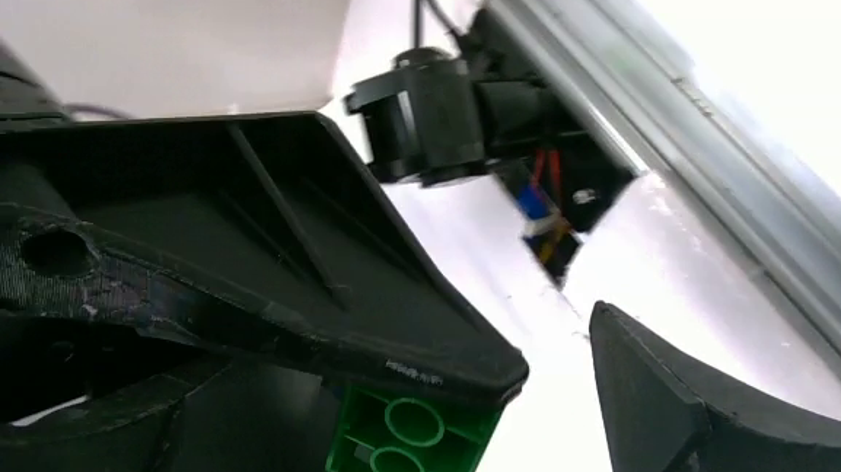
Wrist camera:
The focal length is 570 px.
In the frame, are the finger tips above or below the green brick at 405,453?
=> above
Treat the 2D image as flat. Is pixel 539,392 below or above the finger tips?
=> below
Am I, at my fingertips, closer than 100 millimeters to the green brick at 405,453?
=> yes
